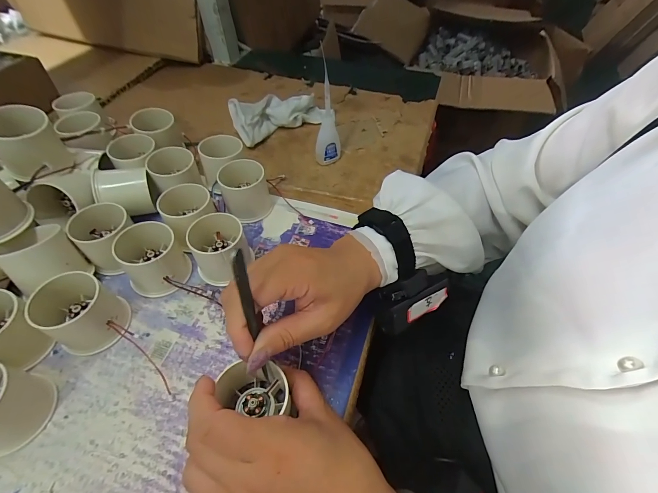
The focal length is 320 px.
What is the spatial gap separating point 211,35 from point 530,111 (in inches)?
38.09

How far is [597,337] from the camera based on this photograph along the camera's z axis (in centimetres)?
17.8

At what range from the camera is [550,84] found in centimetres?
109.7

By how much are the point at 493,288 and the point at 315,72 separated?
22.06 inches

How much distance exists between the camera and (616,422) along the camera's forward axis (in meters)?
0.157

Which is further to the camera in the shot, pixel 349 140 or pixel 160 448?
pixel 349 140

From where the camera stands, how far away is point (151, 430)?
239 millimetres

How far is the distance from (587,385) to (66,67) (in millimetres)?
839

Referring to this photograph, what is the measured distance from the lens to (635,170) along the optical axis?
0.197 metres

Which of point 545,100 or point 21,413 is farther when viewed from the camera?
point 545,100

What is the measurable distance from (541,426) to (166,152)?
41.5 cm

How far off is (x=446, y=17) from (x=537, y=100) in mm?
833

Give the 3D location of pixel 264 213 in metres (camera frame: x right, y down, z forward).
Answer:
(-0.076, -0.039, 0.377)

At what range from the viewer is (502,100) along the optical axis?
1.032 m

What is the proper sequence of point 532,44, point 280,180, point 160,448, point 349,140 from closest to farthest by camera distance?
point 160,448, point 280,180, point 349,140, point 532,44

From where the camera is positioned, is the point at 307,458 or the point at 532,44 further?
the point at 532,44

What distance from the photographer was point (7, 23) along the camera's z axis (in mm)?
715

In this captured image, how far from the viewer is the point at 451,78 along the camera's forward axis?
3.721 feet

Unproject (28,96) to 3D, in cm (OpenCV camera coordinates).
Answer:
(-42.9, -21.4, 45.7)

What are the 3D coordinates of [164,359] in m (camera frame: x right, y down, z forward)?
(-0.140, 0.096, 0.273)

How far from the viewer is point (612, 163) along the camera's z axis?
212 millimetres

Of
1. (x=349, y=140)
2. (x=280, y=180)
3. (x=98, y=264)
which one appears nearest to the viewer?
(x=98, y=264)

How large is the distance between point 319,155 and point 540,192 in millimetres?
255
